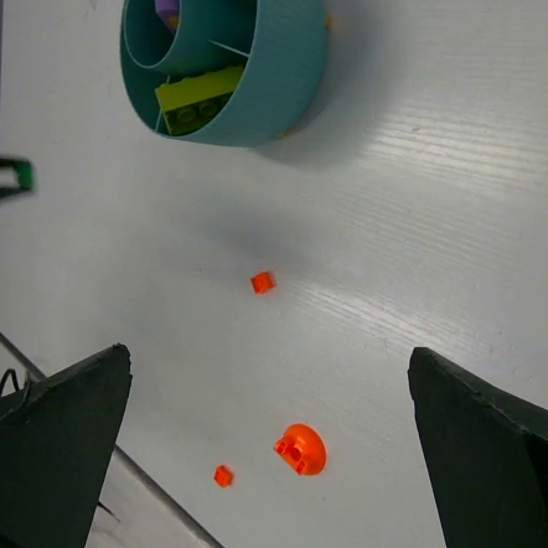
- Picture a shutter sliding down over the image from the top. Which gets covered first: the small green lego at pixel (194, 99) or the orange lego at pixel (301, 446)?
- The small green lego
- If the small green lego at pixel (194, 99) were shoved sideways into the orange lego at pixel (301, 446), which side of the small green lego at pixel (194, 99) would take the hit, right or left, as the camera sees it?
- Right
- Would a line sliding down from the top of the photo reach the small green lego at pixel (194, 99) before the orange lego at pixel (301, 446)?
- Yes
